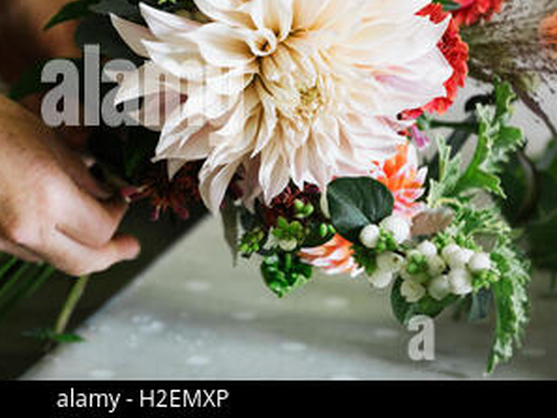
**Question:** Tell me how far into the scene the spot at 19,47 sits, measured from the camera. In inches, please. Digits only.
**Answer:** 50.3

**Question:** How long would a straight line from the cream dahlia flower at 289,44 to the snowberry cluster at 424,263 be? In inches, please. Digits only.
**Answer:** 6.6

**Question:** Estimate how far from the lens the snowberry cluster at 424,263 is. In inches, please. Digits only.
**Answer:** 34.5

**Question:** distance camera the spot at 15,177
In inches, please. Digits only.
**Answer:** 40.3

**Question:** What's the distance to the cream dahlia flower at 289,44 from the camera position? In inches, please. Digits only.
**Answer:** 33.8

